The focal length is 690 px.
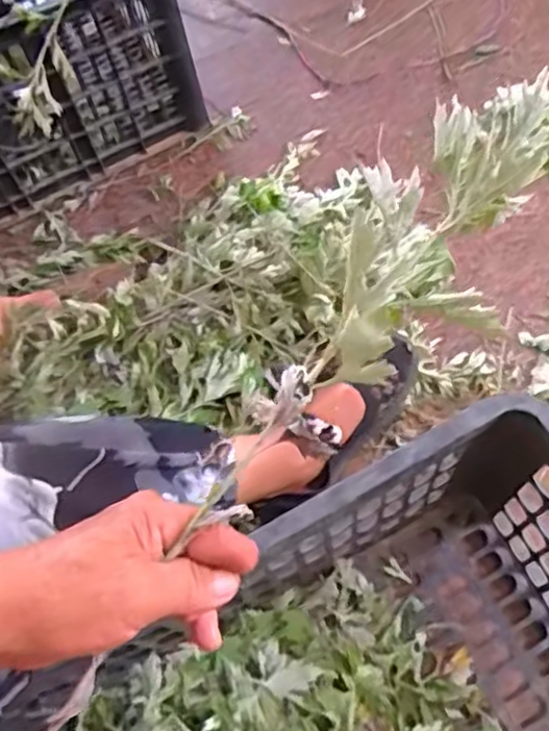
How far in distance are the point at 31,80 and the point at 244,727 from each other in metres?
0.604

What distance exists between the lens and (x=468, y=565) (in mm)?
702

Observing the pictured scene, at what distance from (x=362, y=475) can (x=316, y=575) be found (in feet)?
0.816

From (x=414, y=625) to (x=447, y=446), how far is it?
25.9cm

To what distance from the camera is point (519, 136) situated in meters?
0.336

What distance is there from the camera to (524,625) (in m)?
0.679

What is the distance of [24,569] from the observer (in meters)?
0.315

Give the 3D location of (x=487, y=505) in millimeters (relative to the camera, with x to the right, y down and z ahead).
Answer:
(218, 140, 713)

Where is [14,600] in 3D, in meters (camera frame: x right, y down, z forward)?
(-0.106, 0.095, 0.305)

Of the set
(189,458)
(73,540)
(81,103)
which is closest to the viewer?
(73,540)

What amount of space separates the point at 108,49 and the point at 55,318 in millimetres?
338

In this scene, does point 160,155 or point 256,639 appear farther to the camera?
point 160,155

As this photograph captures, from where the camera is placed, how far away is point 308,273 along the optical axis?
2.418 feet

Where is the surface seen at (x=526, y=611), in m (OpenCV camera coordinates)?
(0.243, 0.233, 0.682)

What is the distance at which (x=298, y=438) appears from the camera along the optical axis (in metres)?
0.344

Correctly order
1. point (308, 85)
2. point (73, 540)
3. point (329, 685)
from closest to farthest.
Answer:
point (73, 540) → point (329, 685) → point (308, 85)

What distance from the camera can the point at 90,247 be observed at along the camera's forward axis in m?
0.886

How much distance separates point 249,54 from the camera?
3.366ft

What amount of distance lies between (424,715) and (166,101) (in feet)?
2.537

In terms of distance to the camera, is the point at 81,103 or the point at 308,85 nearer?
the point at 81,103

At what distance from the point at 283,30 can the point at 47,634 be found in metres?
0.959

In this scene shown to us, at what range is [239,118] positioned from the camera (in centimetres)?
96.0

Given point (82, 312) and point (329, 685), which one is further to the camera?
point (82, 312)
